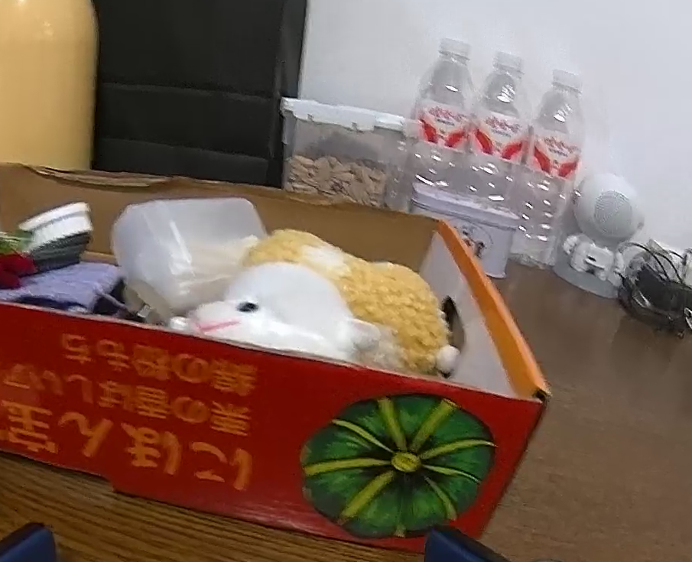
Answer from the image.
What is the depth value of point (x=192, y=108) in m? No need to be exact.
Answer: 0.55 meters
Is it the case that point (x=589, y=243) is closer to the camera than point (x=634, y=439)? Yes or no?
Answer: No
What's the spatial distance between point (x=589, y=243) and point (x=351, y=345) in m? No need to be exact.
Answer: 0.50 meters
